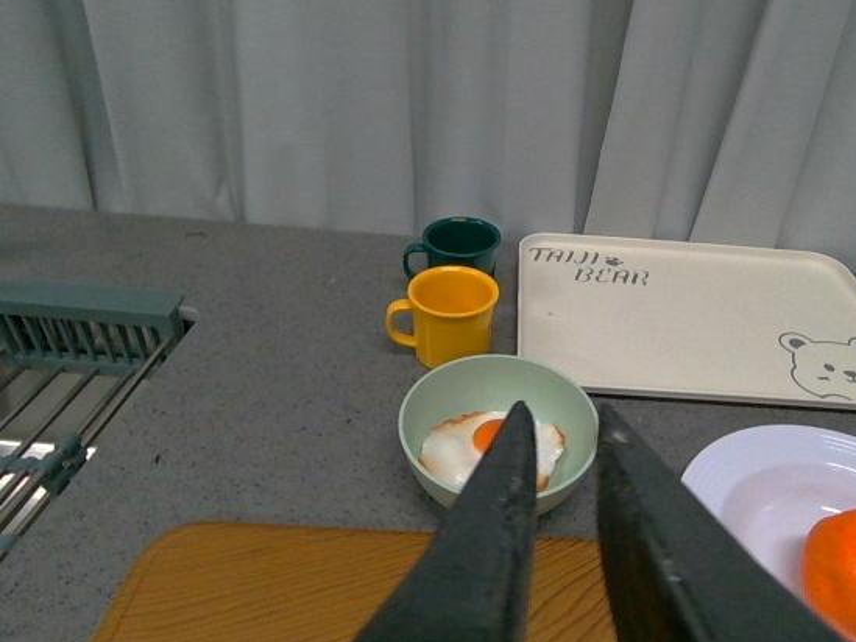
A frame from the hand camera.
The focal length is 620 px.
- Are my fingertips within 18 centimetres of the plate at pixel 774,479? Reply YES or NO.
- NO
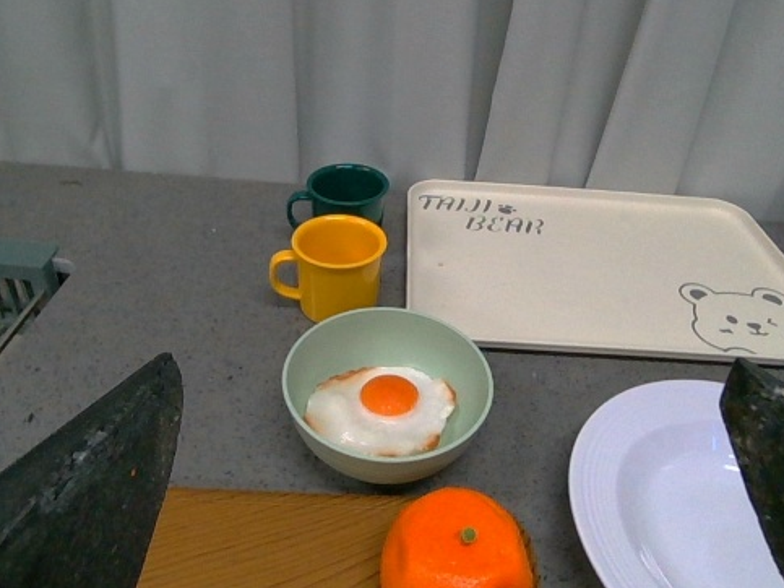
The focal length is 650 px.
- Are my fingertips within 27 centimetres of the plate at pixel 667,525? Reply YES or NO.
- NO
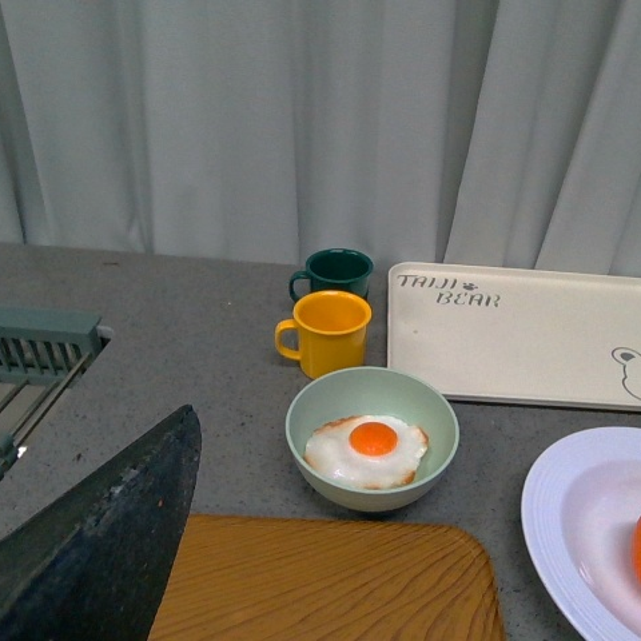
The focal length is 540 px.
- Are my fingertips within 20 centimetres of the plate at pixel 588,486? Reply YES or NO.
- NO
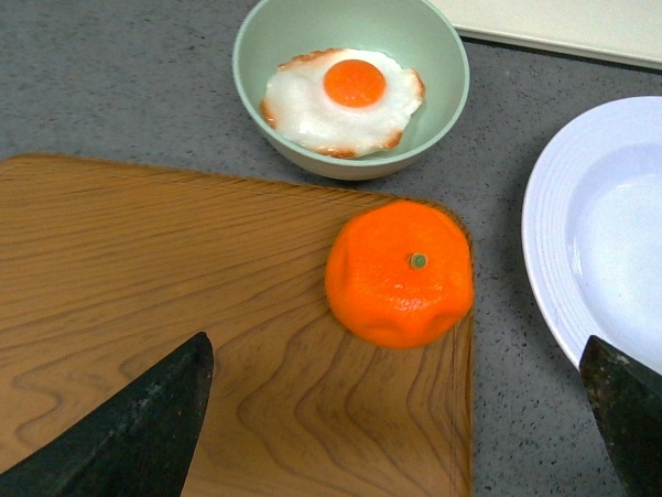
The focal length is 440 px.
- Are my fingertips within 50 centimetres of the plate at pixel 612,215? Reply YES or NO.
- YES
